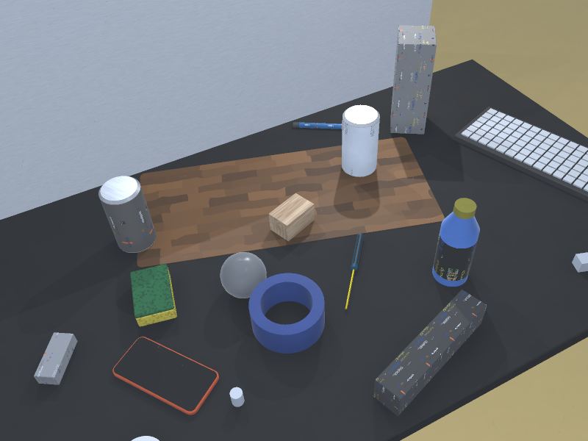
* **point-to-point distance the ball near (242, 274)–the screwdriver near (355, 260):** 7.6 inches
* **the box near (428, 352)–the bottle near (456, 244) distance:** 6.4 inches
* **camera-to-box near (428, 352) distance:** 30.1 inches
